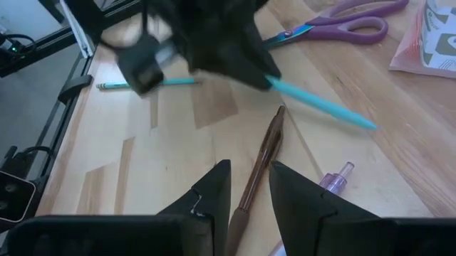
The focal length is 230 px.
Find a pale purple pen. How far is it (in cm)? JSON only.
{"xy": [333, 182], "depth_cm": 15.6}
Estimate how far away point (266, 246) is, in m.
0.149
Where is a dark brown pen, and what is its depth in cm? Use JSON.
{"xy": [269, 148], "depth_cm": 18.8}
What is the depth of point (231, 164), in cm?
19.5
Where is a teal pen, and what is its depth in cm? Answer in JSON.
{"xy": [309, 99], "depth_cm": 19.0}
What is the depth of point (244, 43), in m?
0.202
